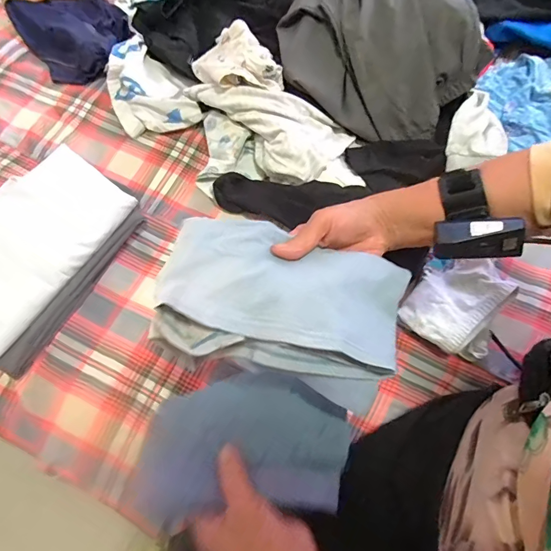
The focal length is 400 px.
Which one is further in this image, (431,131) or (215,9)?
(215,9)

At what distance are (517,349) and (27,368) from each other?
0.61m

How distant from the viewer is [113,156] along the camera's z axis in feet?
2.00

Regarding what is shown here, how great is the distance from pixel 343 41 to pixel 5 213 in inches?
19.84

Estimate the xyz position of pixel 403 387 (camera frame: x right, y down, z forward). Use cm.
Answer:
(15.8, 13.8, 49.1)

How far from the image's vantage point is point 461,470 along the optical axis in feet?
1.11

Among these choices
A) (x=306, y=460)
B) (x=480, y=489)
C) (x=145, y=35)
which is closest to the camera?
(x=480, y=489)

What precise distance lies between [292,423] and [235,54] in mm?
510

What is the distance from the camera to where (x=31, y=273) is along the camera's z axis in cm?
48.4

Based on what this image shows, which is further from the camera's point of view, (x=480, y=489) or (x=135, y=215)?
(x=135, y=215)

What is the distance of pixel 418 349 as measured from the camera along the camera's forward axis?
49.7 cm

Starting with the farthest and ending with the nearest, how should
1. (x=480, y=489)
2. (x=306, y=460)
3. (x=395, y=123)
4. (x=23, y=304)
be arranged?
(x=395, y=123)
(x=23, y=304)
(x=306, y=460)
(x=480, y=489)

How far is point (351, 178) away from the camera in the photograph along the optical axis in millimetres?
561

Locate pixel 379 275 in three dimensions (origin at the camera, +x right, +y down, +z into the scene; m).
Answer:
(0.097, 0.000, 0.373)

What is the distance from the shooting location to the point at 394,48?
54.3 cm

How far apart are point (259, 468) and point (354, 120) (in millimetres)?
481

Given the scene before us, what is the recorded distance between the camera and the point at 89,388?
19.03 inches

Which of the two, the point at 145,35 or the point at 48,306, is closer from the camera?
the point at 48,306

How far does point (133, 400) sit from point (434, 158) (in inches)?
19.92

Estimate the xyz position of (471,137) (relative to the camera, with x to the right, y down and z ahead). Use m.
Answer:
(0.268, -0.187, 0.543)

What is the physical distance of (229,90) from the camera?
1.892ft

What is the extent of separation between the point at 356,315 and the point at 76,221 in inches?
14.79

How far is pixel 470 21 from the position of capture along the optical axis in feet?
1.70
